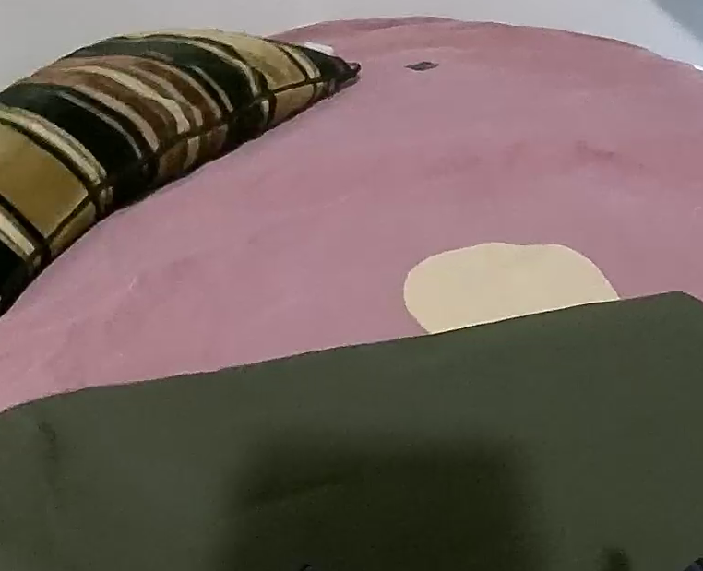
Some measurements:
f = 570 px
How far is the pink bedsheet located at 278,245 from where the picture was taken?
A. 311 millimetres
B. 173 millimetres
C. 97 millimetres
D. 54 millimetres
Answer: A
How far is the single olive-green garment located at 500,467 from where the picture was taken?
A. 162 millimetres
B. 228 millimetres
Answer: A
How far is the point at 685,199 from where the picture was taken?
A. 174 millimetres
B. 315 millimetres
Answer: B
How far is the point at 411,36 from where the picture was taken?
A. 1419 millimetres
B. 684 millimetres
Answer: B
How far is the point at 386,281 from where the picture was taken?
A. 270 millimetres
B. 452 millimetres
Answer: A
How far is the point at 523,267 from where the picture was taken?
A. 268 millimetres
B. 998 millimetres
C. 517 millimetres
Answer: A
